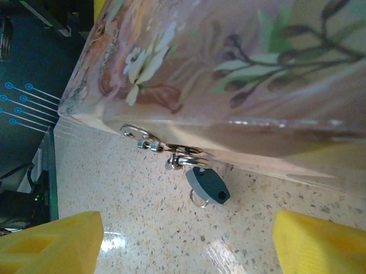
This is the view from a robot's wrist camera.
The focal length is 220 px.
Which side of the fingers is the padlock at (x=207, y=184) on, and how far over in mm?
right by 12

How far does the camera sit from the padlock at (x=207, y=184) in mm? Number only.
127

